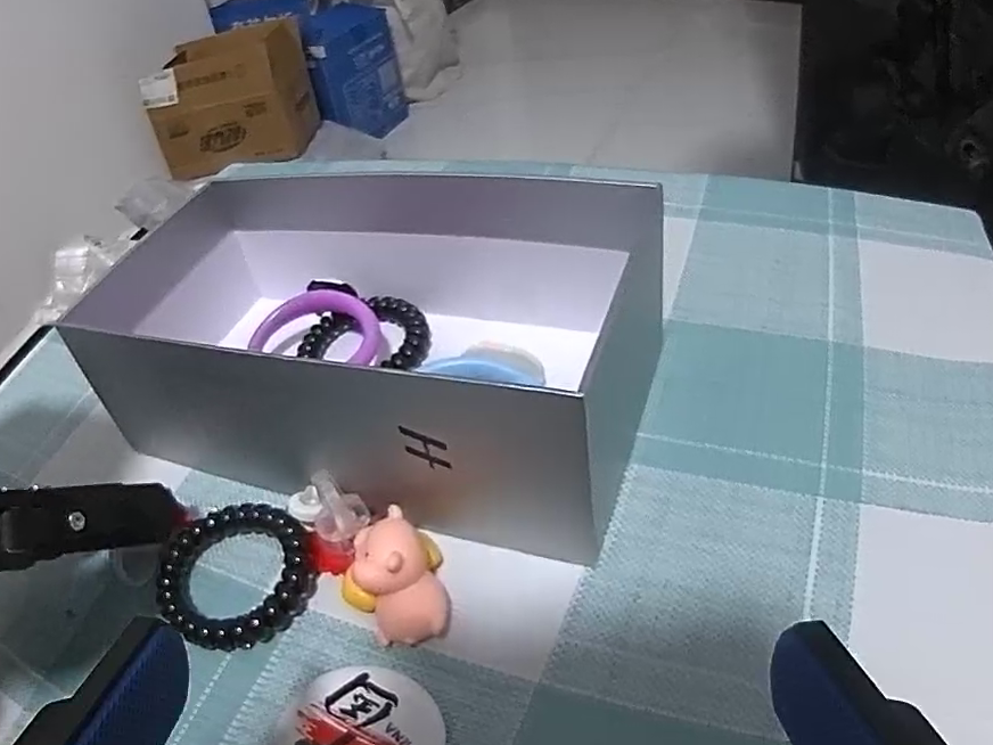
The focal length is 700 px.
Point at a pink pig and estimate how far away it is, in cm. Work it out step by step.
Pixel: (393, 583)
Edge pixels: (358, 533), (440, 634)
Apparent size = √((440 − 358)² + (634 − 533)²) = 130 px
True size ≈ 3.3 cm
Depth = focal length × true size ÷ apparent size = 700 × 3.3 ÷ 130 = 17.8 cm
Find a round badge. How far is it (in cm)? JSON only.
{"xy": [361, 743], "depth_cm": 15.2}
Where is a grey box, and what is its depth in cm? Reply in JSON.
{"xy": [551, 269], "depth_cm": 23.6}
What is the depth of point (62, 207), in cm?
100.3
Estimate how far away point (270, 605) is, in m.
0.182
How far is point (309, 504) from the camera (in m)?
0.201
